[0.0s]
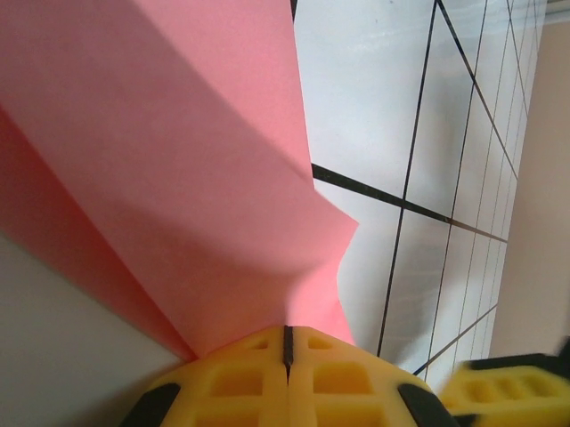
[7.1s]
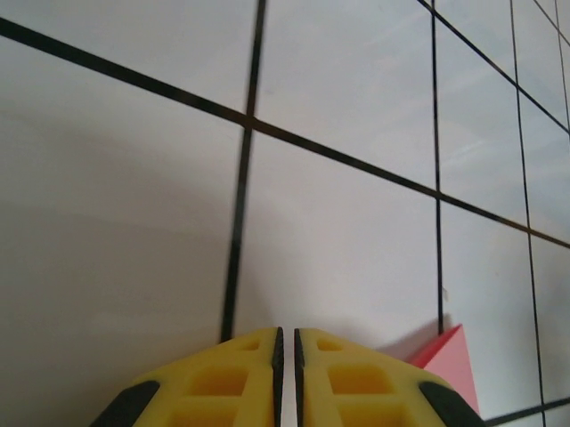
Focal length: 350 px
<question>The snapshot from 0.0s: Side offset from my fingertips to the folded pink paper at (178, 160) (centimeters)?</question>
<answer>Left 2.1 cm.</answer>
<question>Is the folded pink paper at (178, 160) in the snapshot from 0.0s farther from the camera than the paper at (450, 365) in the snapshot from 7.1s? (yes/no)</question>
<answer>No.</answer>
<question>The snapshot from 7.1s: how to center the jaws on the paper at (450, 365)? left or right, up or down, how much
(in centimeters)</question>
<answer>Right 6.6 cm, down 4.4 cm.</answer>
